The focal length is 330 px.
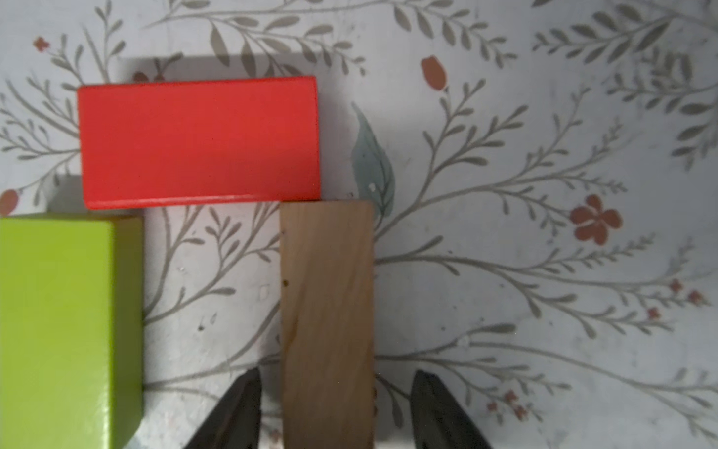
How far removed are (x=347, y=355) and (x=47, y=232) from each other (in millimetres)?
82

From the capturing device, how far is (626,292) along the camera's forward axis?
108 mm

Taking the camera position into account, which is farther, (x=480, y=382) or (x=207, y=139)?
(x=480, y=382)

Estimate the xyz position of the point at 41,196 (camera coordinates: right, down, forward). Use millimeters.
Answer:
(-95, -8, 94)

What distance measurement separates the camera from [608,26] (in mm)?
99

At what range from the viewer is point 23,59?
0.292 ft

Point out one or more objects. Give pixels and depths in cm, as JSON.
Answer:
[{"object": "tan wooden block", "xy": [328, 348], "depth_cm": 8.7}, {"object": "red block", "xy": [198, 143], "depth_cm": 8.0}, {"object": "lime green block", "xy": [60, 338], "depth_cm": 8.4}]

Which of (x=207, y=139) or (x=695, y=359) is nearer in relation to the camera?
(x=207, y=139)

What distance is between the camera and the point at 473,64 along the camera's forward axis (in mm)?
98

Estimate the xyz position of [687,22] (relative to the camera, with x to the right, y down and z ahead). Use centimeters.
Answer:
(9.7, -5.6, 10.1)

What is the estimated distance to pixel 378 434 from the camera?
0.107 meters

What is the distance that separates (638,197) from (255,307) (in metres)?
0.120

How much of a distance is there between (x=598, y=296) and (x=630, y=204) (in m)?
0.028

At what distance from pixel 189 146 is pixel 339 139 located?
4.1 cm

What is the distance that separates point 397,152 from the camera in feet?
0.324

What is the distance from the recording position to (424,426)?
8.9 centimetres

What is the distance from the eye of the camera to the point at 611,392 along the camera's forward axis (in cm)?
11.1

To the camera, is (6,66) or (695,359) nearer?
(6,66)
